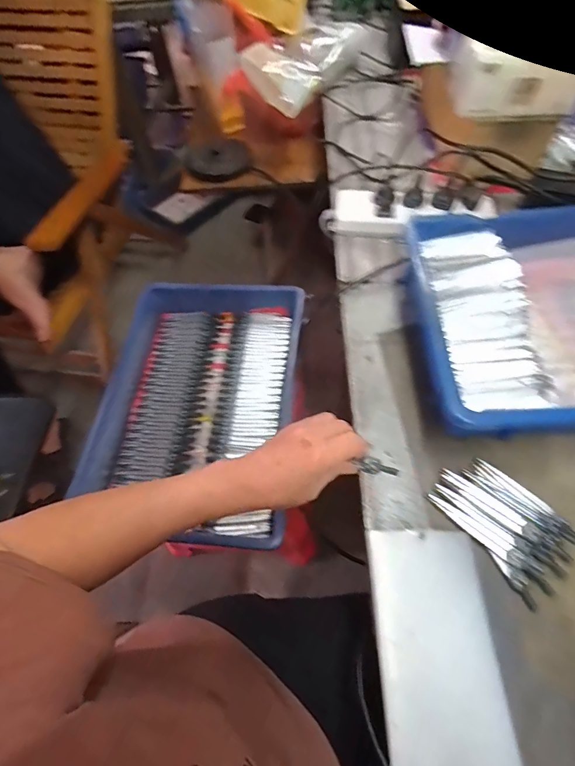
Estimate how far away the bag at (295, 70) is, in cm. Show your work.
Endpoints: (267, 104), (359, 23)
True span ~ 26.0 cm
Span in the image = sqrt((359 - 267)**2 + (104 - 23)**2) = 123 px
Focal length ~ 390 px
Distance from the camera = focal length * true span / span in the image = 390 * 26.0 / 123 = 82.4 cm
